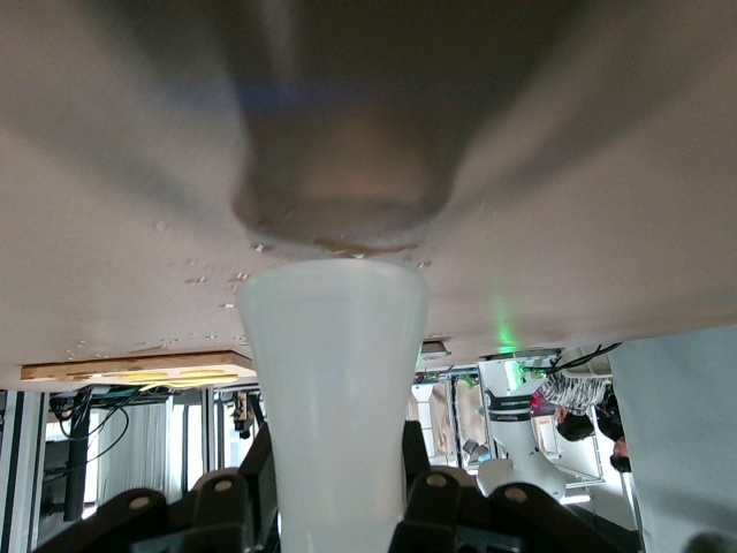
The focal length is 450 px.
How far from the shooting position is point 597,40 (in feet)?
0.27

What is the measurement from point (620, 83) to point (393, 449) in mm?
114

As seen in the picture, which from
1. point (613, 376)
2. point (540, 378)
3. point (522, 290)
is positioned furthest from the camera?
point (613, 376)

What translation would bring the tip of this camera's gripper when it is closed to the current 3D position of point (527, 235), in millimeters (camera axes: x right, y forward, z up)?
(80, 32, 78)

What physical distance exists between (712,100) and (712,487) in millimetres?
1979

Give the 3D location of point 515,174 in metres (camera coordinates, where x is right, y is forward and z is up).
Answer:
(0.044, 0.134, 0.031)

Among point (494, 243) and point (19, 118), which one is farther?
point (494, 243)

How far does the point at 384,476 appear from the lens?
0.439 feet

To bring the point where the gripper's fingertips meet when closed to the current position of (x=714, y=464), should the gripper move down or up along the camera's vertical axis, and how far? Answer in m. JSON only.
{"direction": "down", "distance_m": 0.590}

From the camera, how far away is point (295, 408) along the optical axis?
136 millimetres

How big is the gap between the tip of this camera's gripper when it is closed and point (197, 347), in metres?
0.37

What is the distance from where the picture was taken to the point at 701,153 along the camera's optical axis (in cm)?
13.0

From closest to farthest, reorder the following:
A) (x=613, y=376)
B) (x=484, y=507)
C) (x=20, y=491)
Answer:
(x=484, y=507), (x=20, y=491), (x=613, y=376)

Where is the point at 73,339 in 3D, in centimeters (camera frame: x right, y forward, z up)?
(-25.1, 37.2, -5.1)

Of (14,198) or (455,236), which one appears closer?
(14,198)

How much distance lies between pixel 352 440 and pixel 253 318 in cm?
5.0

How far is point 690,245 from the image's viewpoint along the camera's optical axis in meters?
0.24

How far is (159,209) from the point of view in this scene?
0.447 feet

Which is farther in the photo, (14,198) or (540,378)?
(540,378)

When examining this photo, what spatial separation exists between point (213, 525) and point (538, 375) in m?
1.26

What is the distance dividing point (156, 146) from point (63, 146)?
1.9 cm

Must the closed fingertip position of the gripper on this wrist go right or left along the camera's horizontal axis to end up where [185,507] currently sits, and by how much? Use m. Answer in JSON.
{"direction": "left", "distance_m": 0.037}

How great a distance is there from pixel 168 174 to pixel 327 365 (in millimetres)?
69

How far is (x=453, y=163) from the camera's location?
12.4cm

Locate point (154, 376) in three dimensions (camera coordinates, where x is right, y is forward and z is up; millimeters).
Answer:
(-300, 615, -136)

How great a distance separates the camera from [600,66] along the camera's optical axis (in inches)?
3.49

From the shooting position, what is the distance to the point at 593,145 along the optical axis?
121 millimetres
